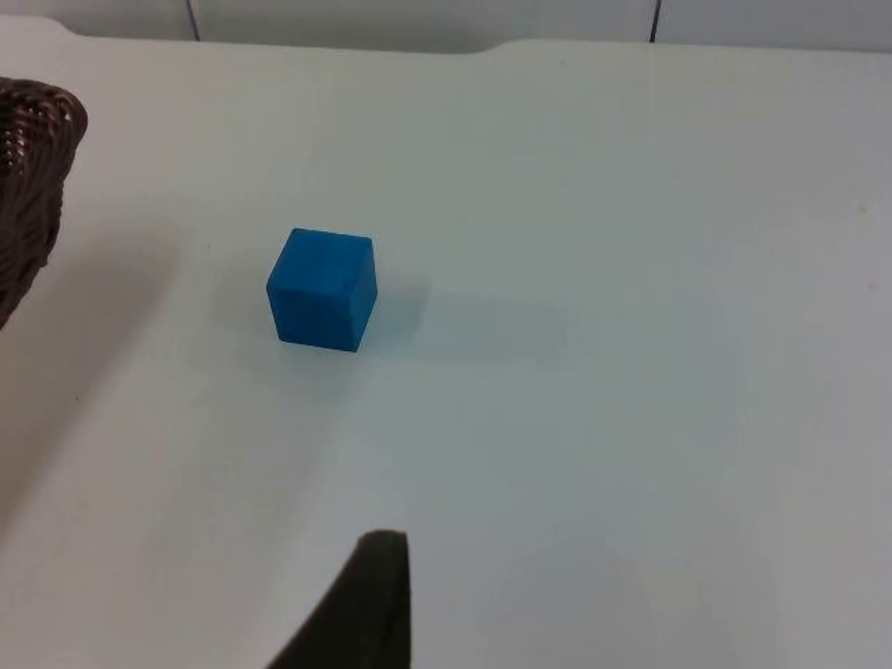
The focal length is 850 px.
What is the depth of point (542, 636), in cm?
39.1
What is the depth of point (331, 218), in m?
0.586
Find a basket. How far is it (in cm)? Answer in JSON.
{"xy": [31, 167], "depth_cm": 37.9}
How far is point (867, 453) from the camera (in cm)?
45.3
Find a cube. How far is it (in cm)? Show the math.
Pixel: (322, 291)
Edges: (313, 346), (330, 233)
Size in the image = √((330 − 313)² + (346 − 233)²) = 114 px
Actual size ≈ 6.8 cm
Depth = focal length × actual size ÷ size in the image = 850 × 6.8 ÷ 114 = 50.7 cm
